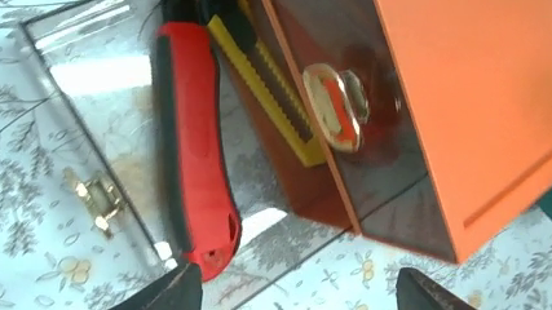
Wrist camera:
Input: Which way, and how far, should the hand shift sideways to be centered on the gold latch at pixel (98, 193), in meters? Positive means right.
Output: -0.103
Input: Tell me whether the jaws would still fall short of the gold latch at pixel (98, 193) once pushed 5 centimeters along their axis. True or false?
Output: True.
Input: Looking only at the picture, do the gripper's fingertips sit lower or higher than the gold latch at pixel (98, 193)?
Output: Lower.
